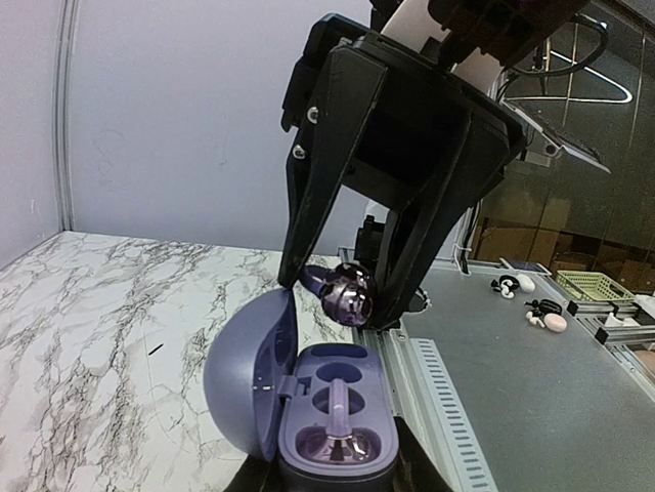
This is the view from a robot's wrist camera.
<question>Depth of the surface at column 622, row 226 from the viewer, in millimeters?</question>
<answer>2648 millimeters</answer>
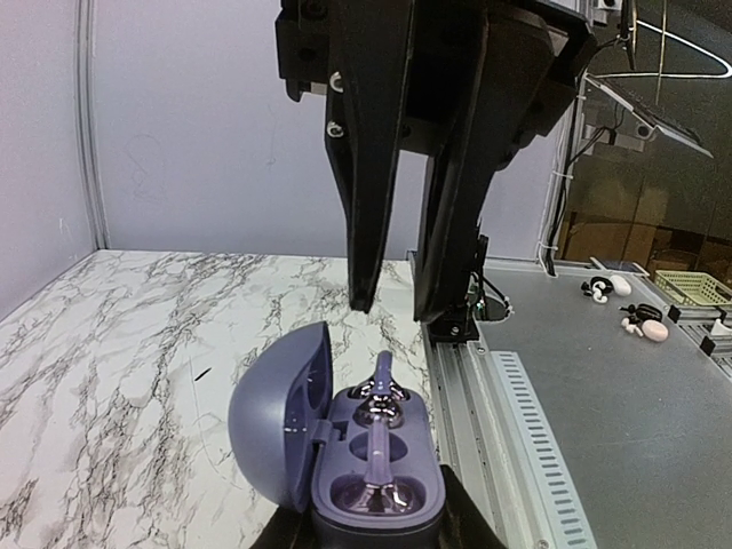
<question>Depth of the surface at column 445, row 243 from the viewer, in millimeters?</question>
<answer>85 millimeters</answer>
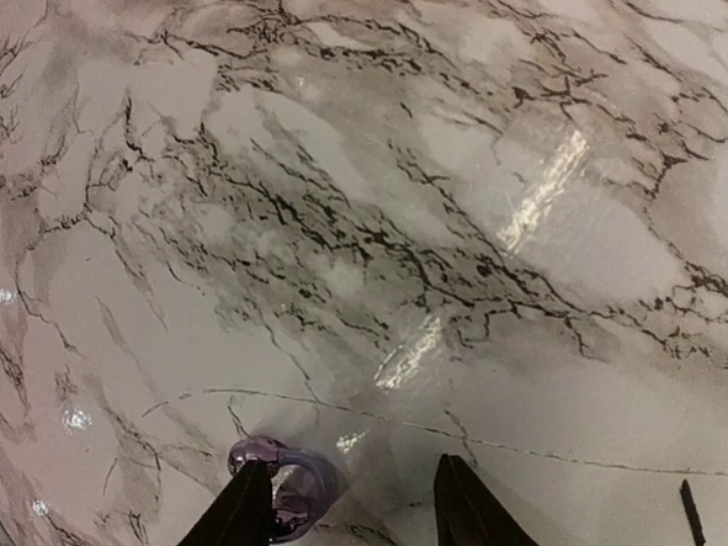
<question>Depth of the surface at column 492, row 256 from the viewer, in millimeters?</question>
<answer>96 millimeters</answer>
